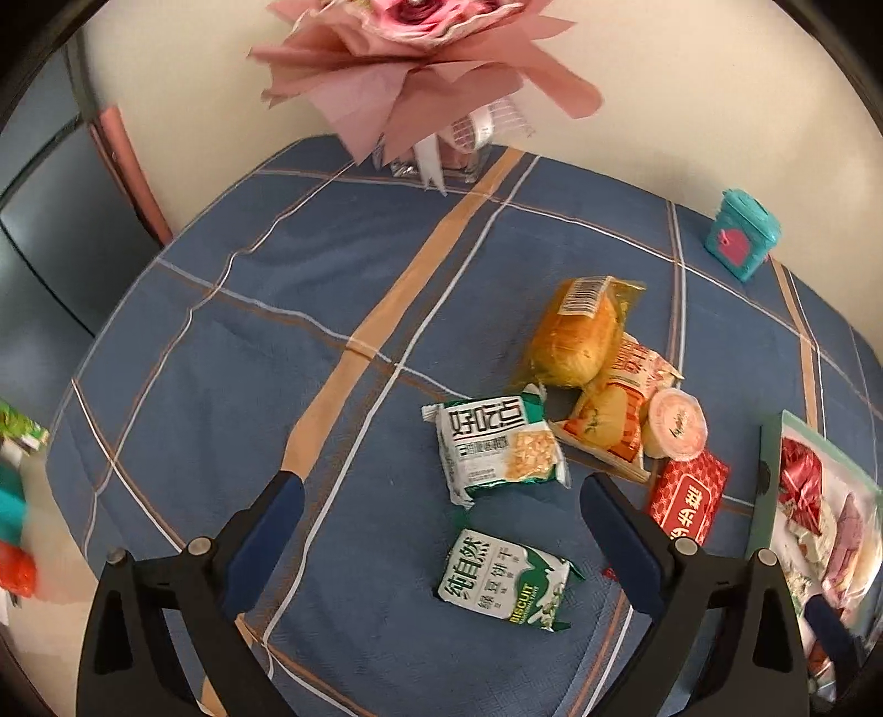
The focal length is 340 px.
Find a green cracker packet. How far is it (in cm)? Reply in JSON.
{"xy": [499, 444], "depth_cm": 17.9}
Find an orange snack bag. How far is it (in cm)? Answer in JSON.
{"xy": [613, 424], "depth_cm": 17.1}
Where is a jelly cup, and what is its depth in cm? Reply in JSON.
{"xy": [676, 424], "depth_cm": 16.5}
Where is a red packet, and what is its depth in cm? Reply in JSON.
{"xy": [687, 505], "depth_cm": 16.4}
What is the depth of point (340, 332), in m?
0.247
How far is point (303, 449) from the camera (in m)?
0.204
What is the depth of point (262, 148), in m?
0.543
